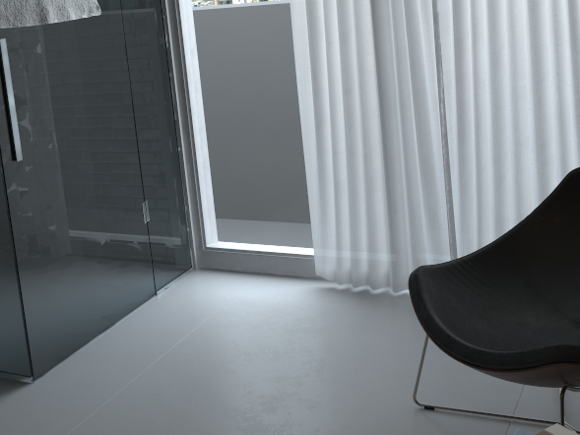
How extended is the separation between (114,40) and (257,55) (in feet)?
2.18

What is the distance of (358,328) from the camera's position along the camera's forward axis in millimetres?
3508

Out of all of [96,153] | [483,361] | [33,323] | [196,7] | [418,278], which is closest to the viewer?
[483,361]

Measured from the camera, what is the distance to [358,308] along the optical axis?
3689mm

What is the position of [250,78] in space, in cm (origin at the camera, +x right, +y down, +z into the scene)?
(-18, -63, 392)

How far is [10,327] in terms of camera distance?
3232 mm

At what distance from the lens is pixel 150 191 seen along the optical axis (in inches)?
153

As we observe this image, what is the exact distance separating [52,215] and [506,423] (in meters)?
1.74

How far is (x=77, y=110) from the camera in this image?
3.38 meters

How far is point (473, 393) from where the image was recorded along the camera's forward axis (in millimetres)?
2979

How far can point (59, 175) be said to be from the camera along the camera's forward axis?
10.9ft

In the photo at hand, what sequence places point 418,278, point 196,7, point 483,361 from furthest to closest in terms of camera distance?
1. point 196,7
2. point 418,278
3. point 483,361

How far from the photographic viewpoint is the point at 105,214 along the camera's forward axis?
3.60 m

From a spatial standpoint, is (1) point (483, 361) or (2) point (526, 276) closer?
(1) point (483, 361)

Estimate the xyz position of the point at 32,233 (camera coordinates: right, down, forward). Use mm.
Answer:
(-952, 63, 3188)

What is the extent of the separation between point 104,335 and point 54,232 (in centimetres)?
54

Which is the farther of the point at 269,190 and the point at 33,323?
the point at 269,190

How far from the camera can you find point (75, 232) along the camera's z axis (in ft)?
11.2

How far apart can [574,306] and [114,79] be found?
78.0 inches

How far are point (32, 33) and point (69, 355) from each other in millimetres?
1260

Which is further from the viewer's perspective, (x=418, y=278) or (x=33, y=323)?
(x=33, y=323)

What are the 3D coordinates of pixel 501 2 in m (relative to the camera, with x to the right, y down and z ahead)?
(0.80, -0.81, 3.27)

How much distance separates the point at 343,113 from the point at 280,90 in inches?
13.8
